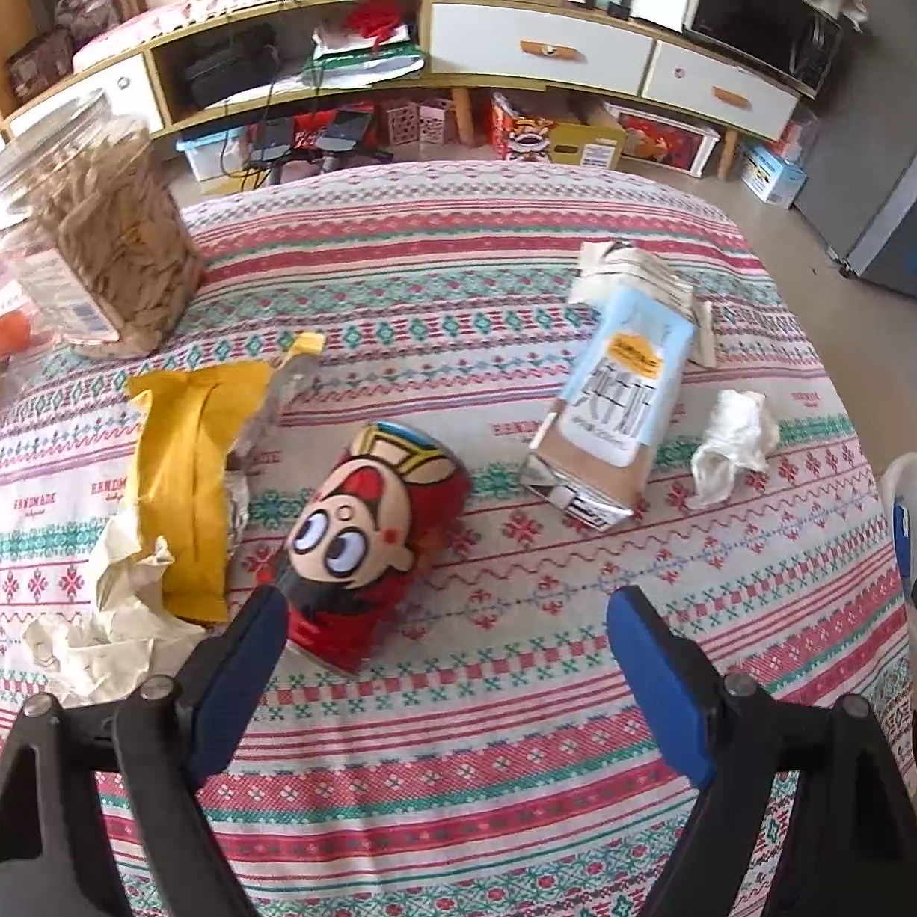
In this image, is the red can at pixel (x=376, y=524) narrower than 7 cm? yes
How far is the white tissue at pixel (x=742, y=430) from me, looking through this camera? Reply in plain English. Looking through the camera, the white tissue at pixel (x=742, y=430) is about 18.4 cm away.
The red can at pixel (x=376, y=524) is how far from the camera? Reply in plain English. Seen from the camera, the red can at pixel (x=376, y=524) lies at a depth of 14.5 cm.
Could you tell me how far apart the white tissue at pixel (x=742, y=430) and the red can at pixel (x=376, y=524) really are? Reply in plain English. The straight-line distance between the white tissue at pixel (x=742, y=430) and the red can at pixel (x=376, y=524) is 17.0 cm.
